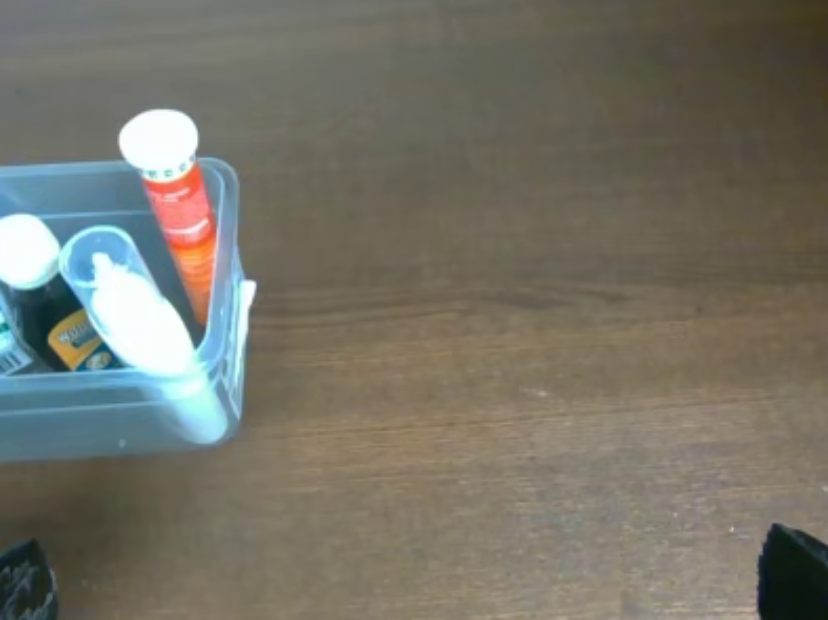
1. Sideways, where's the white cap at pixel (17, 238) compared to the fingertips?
Left 169 mm
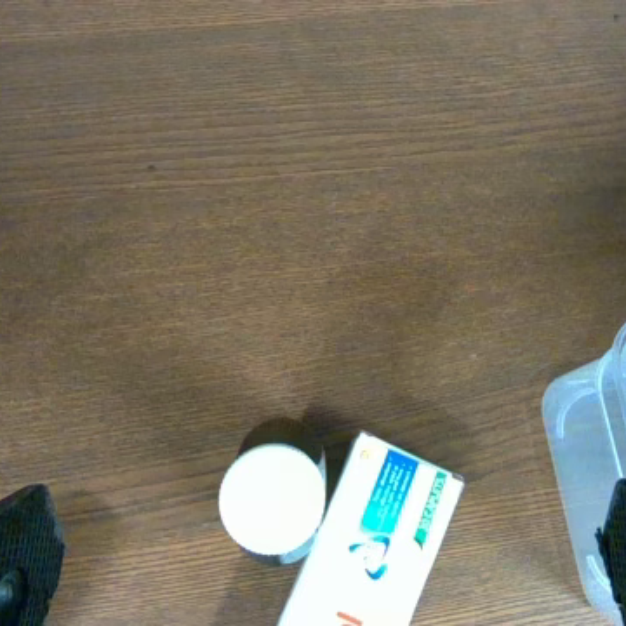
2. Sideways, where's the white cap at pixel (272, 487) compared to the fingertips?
Left 17 mm
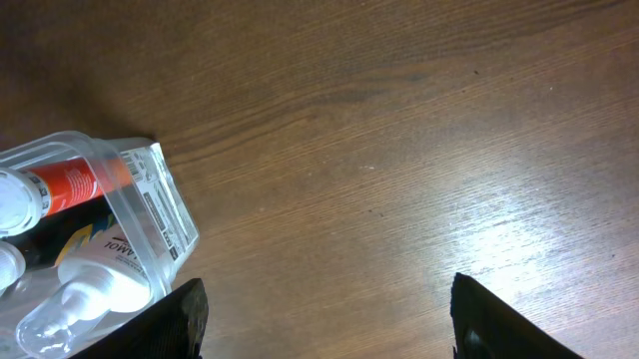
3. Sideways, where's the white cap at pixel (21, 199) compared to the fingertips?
Left 144 mm
